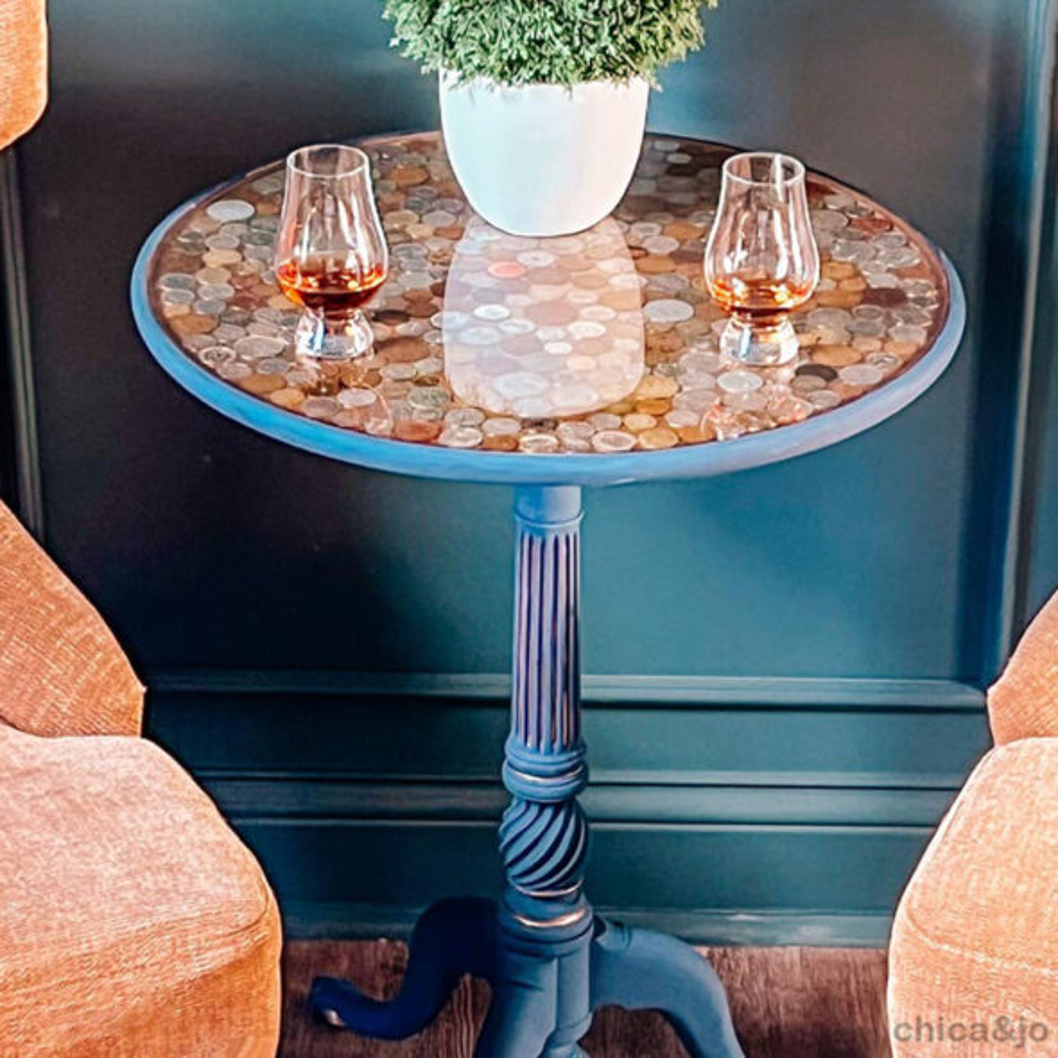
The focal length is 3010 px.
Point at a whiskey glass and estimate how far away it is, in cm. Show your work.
Location: (761, 255)
Opposite edges: (759, 364), (764, 153)
Span in the image = sqrt((764 - 759)**2 + (364 - 153)**2) = 211 px
Physical span ~ 12.0 cm
Depth = focal length * physical span / span in the image = 3010 * 12.0 / 211 = 171.2 cm
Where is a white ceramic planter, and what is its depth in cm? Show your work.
Location: (544, 149)
Opposite edges: (447, 147), (639, 151)
Span in the image = sqrt((639 - 447)**2 + (151 - 147)**2) = 192 px
Physical span ~ 11.4 cm
Depth = focal length * physical span / span in the image = 3010 * 11.4 / 192 = 178.7 cm
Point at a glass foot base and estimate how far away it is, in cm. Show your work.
Location: (332, 338)
Opposite edges: (294, 338), (373, 336)
Span in the image = sqrt((373 - 294)**2 + (338 - 336)**2) = 79 px
Physical span ~ 4.5 cm
Depth = focal length * physical span / span in the image = 3010 * 4.5 / 79 = 171.5 cm
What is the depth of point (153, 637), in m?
2.161
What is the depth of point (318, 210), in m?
1.705
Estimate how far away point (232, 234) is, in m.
1.837
